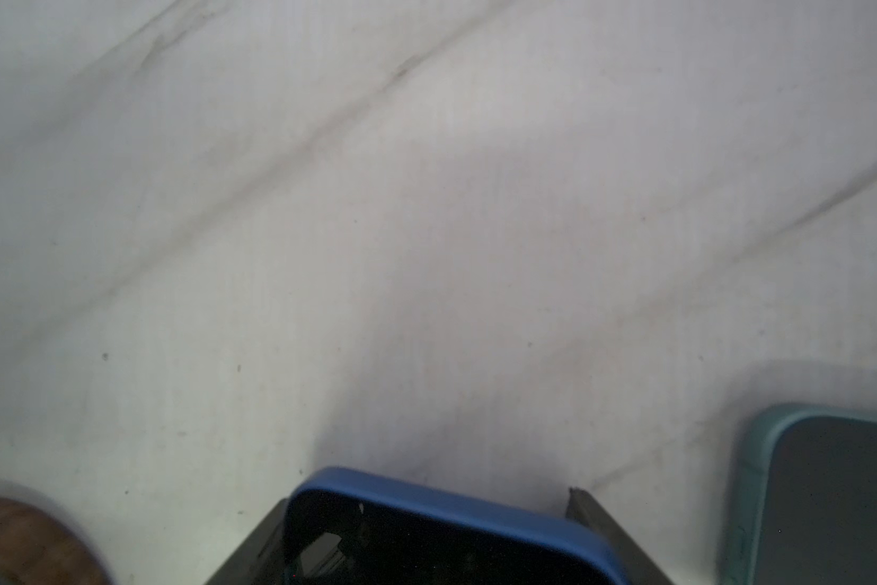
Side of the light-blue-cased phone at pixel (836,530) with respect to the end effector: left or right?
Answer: Horizontally, the light-blue-cased phone at pixel (836,530) is offset from the gripper to the right.
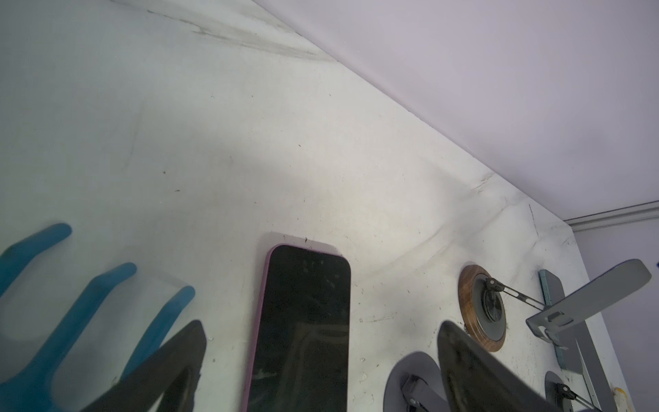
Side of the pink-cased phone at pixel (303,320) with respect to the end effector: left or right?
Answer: Horizontally, the pink-cased phone at pixel (303,320) is offset from the gripper to the left.
